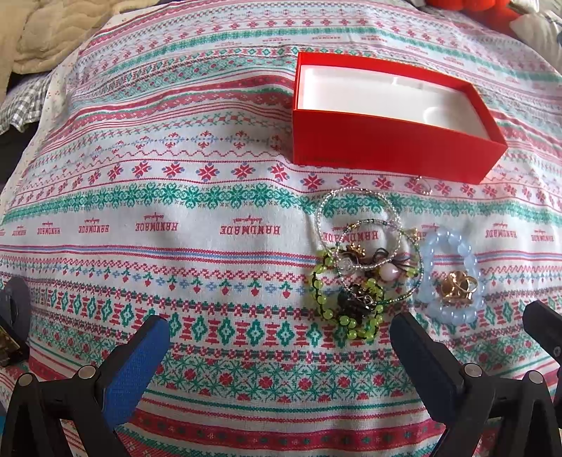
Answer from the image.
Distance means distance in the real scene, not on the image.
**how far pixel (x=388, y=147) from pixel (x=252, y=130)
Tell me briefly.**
My estimate is 11.2 cm.

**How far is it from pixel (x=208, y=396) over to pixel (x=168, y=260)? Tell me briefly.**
Around 9.3 cm, point to point.

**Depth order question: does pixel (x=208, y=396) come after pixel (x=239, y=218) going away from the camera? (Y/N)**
N.

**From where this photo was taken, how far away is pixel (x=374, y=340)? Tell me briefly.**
14.2 cm from the camera.

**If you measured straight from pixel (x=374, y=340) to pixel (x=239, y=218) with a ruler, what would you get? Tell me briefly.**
12.0 cm or so.

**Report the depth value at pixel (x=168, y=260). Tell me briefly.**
Estimated at 16.5 cm.

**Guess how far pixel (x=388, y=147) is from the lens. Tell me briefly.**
Depth: 17.4 cm.

